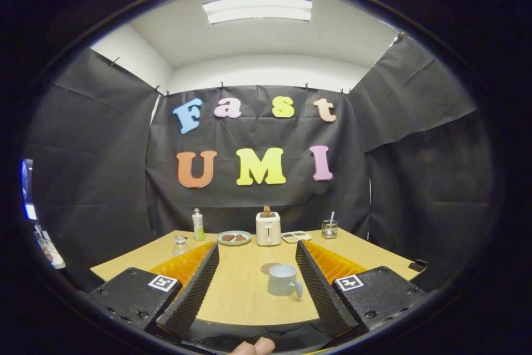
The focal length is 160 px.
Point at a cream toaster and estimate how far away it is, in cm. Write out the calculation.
Location: (267, 223)
Edge pixels: (256, 229), (280, 228)
Apparent size = sqrt((280 - 256)^2 + (229 - 228)^2) = 24 px
True size: about 12.0 cm
Depth = focal length * true size / apparent size = 160 * 12.0 / 24 = 80.0 cm
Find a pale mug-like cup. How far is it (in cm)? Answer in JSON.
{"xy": [284, 285], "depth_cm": 31.4}
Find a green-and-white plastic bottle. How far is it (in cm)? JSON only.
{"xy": [197, 217], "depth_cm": 80.7}
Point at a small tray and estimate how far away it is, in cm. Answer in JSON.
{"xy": [295, 235], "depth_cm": 84.7}
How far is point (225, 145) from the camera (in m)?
1.110
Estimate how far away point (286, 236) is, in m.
0.835
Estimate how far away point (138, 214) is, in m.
0.836
